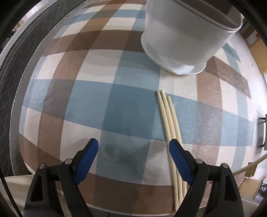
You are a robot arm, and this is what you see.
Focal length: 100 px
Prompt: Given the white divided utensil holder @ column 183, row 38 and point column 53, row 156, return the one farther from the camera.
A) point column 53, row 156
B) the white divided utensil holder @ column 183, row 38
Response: A

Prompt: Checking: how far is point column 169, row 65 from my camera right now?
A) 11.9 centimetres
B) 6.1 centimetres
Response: A

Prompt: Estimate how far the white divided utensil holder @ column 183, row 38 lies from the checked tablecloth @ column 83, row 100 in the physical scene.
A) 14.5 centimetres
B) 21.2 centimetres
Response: A

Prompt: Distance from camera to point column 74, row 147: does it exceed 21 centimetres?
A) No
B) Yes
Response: A

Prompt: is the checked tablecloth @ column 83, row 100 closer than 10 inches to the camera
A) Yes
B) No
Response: A

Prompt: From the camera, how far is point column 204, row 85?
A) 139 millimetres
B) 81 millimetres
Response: A

